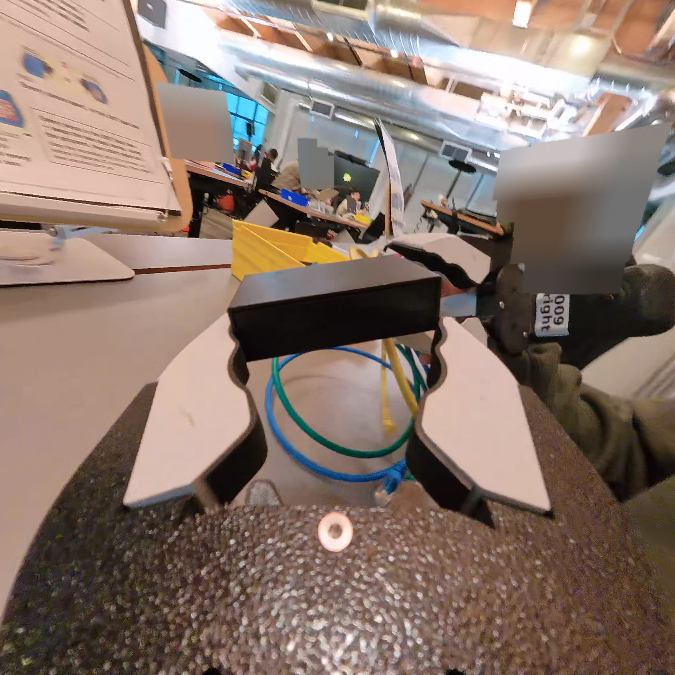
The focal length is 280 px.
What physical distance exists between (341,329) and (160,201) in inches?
15.79

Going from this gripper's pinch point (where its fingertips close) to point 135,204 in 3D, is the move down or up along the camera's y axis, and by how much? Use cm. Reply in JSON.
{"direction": "up", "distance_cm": 15.4}

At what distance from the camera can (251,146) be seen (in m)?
4.56

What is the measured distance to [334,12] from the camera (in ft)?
9.86

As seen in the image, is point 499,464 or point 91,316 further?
point 91,316

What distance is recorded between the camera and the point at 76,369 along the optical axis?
247mm

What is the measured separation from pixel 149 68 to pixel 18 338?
376 mm

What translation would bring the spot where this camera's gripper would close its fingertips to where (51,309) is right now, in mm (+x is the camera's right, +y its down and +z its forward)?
(-304, -19, 158)

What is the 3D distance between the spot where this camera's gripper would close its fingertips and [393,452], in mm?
209

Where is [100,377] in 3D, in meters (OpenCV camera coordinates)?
(-0.208, 0.035, 0.248)

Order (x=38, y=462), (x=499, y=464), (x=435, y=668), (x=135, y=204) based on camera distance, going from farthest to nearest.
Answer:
(x=135, y=204)
(x=38, y=462)
(x=499, y=464)
(x=435, y=668)

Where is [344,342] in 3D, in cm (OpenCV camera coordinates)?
(0.3, 0.2, 11.9)

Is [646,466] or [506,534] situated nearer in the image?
[506,534]

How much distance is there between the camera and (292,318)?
111 millimetres

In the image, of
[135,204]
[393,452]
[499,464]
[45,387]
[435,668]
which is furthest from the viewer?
[135,204]

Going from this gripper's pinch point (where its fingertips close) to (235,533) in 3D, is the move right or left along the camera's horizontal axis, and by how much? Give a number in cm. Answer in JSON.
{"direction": "left", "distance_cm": 1.7}

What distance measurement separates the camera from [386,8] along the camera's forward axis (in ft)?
9.44

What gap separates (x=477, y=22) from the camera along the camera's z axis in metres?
2.69

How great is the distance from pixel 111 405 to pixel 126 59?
0.42 meters

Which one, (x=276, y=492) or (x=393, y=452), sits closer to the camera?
(x=276, y=492)

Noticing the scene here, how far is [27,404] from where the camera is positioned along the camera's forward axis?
206mm

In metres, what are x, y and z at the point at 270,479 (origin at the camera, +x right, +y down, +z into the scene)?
(-0.052, 0.111, 0.222)

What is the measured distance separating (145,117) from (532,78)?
13.048ft

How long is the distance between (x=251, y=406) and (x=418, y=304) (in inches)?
2.98

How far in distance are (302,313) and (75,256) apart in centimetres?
48.5

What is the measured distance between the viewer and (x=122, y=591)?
0.04m

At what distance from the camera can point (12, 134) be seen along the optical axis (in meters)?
0.25
